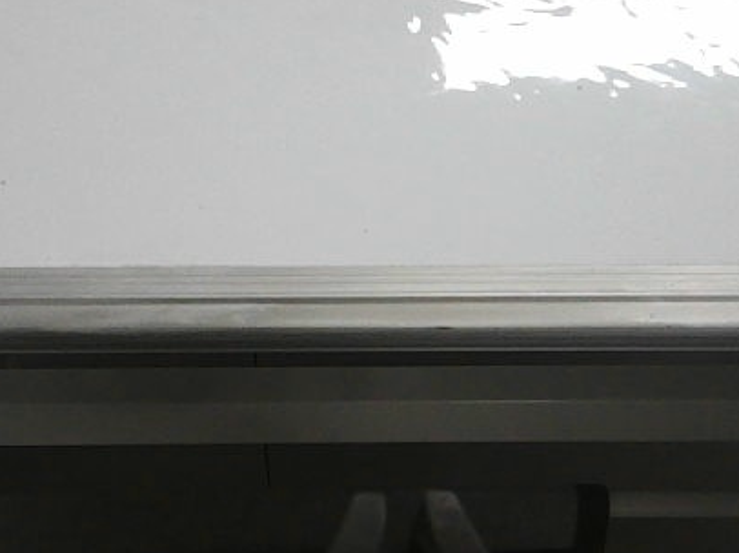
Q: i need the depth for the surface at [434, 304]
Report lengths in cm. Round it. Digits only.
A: 23
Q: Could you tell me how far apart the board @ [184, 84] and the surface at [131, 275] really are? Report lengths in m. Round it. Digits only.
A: 0.05
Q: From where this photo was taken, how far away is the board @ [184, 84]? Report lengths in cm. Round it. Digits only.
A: 25
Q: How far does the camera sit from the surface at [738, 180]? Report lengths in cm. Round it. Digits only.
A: 23
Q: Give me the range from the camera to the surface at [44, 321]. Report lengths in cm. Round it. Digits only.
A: 24
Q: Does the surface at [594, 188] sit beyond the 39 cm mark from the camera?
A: No.
